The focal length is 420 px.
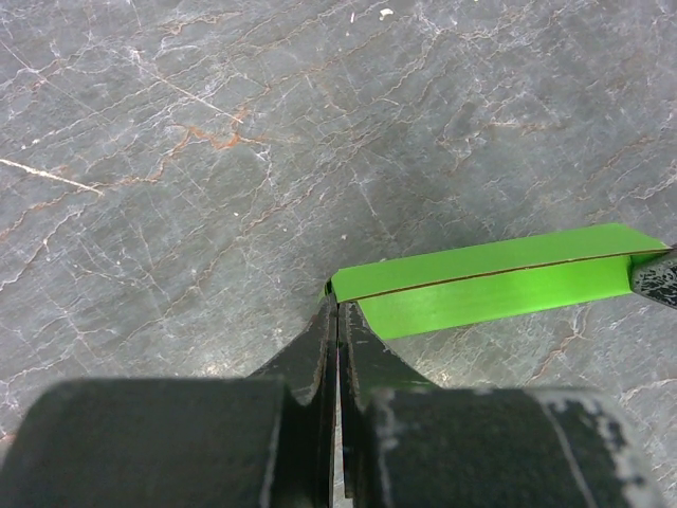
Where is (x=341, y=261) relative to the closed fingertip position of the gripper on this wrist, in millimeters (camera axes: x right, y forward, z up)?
(0, 87, 16)

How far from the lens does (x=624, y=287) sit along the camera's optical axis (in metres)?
0.165

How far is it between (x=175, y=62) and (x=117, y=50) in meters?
0.035

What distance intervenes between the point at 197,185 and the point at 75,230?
0.229 feet

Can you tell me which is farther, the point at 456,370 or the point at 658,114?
the point at 658,114

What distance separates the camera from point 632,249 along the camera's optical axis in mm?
151

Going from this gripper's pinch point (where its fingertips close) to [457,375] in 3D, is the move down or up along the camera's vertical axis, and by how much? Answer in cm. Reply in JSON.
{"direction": "down", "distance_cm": 4.7}

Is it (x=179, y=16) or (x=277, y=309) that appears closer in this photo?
(x=277, y=309)

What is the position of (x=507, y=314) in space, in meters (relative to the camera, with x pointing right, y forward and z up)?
(0.063, 0.162, -0.023)

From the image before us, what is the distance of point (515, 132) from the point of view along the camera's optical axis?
0.262m

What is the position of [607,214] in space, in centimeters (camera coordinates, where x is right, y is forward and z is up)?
(16.4, 25.7, 2.5)

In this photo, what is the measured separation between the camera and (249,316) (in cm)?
22.6

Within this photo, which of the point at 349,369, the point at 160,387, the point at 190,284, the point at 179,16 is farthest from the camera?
the point at 179,16

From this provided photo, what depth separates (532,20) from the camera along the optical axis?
0.921 feet

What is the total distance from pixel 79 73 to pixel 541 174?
11.29 inches

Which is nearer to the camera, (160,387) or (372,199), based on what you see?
(160,387)

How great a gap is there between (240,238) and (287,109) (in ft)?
0.277

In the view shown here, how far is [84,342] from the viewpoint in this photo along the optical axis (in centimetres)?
21.6

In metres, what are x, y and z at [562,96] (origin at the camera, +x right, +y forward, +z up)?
(0.143, 0.271, 0.104)

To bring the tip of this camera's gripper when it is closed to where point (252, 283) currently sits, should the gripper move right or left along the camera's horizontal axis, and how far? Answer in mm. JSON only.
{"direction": "left", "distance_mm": 49}

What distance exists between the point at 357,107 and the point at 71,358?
0.213m

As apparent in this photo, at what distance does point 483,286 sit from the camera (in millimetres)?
155

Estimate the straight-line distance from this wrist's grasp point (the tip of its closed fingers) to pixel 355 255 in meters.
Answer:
0.091

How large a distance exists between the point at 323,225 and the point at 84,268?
132 millimetres

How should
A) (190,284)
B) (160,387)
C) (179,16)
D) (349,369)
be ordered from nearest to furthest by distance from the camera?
(160,387)
(349,369)
(190,284)
(179,16)

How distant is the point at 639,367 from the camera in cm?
24.0

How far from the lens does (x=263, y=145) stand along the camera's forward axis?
246 mm
